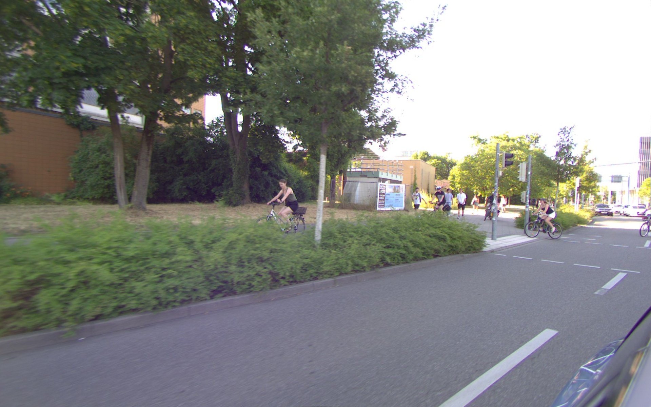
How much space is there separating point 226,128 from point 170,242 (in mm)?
14858

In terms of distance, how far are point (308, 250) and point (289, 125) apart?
7.91 ft

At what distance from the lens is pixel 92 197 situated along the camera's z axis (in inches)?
778

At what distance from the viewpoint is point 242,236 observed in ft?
15.1

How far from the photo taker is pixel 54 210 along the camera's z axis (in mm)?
12985

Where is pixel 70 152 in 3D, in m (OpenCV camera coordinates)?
(-14.41, -2.62, 19.38)

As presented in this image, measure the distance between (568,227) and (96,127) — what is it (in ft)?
86.3

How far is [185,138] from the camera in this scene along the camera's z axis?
888 inches

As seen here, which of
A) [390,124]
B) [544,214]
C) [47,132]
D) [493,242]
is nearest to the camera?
[390,124]

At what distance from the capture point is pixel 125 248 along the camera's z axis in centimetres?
396

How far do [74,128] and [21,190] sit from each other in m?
4.85

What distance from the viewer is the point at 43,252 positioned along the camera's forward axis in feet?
11.8

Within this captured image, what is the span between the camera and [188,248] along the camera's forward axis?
503 centimetres

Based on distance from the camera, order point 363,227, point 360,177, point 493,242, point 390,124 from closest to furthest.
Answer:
point 390,124 → point 363,227 → point 493,242 → point 360,177

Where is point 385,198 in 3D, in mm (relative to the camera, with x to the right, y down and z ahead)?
(4228, -97, 22082)

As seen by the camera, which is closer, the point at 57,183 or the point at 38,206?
the point at 38,206

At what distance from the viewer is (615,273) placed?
6.99 meters

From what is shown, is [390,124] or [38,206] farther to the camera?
[38,206]

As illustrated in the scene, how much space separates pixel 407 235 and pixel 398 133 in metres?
2.19

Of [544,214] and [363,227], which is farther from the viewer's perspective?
[544,214]

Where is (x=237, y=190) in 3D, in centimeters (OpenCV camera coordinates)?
(-446, -45, 1785)

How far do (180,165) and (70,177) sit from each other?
20.1ft

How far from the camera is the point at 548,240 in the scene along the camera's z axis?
1261cm
